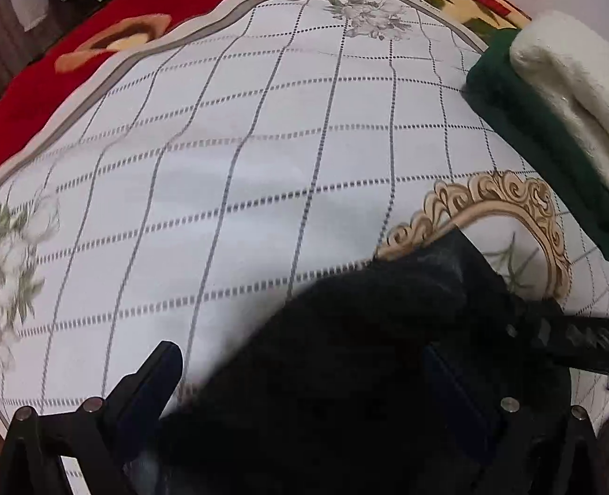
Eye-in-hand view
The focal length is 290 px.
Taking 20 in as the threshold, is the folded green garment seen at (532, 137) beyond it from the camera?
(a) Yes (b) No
b
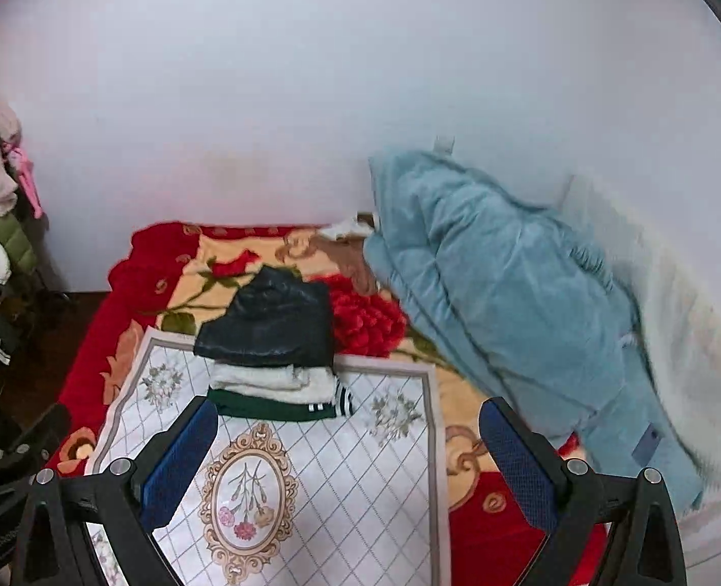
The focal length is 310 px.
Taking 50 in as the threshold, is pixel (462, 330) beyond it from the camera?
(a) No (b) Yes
a
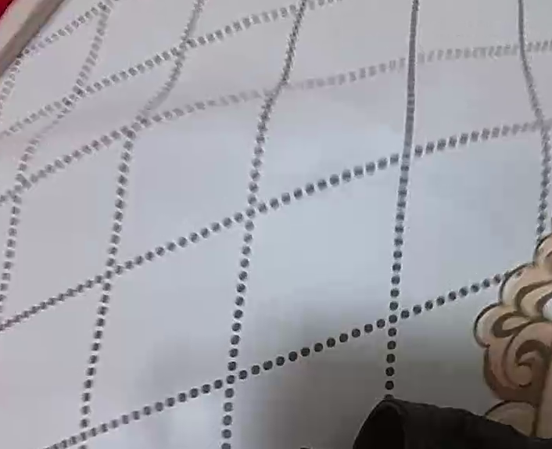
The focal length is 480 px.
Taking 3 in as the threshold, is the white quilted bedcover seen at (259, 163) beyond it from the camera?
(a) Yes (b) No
a
